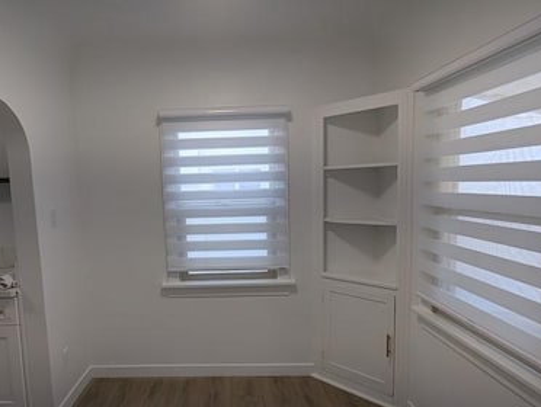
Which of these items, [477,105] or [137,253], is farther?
[137,253]

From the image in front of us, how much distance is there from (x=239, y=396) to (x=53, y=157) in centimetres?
205

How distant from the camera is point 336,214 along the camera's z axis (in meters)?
2.83

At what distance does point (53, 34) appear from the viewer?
7.41 ft

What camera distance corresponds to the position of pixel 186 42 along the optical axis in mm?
2639

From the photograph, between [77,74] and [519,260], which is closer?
[519,260]

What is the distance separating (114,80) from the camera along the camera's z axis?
2614 millimetres

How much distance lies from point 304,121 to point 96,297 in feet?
6.68

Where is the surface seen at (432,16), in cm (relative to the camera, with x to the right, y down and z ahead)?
(82, -98, 222)

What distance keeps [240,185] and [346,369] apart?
1.51 metres

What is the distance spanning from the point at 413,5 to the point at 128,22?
1677mm

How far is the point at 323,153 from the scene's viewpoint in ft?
9.01

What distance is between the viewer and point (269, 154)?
2774 mm

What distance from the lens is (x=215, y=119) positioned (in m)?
2.72

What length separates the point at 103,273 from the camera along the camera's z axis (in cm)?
269

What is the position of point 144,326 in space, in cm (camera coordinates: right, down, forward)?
(-98, 95, 274)

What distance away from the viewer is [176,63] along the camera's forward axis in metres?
2.66

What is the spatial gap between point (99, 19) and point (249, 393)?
2659mm

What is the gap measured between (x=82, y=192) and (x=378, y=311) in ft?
7.34

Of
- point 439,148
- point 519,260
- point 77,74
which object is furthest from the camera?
point 77,74

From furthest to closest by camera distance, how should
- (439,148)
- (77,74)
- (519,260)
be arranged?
(77,74) → (439,148) → (519,260)

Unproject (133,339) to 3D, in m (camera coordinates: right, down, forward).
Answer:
(-1.07, 1.05, 2.73)

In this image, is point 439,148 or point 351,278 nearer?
point 439,148
